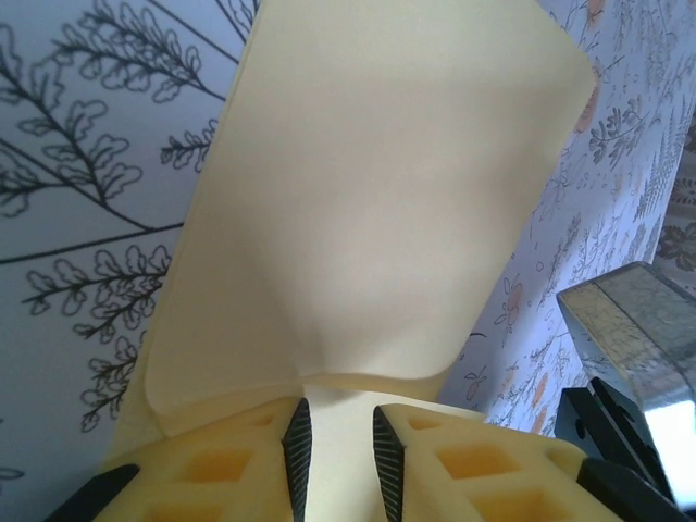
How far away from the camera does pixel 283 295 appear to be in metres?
0.078

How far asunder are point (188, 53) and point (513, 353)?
0.608 ft

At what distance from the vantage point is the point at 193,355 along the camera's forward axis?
2.76 inches

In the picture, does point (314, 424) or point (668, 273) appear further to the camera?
point (668, 273)

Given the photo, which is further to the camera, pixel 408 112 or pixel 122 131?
pixel 408 112

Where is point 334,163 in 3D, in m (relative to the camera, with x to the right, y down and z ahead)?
(-0.003, -0.018, 0.078)

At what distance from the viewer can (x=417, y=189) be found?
0.095 meters

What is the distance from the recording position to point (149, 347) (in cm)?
6.6

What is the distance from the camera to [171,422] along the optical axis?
6.9 centimetres

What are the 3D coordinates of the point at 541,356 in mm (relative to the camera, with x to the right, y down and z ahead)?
(105, 52, 234)

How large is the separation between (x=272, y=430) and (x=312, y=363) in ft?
0.065

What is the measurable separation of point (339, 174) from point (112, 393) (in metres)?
0.052

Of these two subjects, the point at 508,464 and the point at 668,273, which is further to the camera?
the point at 668,273

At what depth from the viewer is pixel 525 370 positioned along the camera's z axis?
219 mm

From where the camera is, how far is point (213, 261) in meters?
0.070

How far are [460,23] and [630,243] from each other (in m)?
0.318

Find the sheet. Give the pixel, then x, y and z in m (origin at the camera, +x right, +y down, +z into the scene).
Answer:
(381, 196), at (0.006, -0.013, 0.088)

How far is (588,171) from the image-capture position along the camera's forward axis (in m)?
0.206
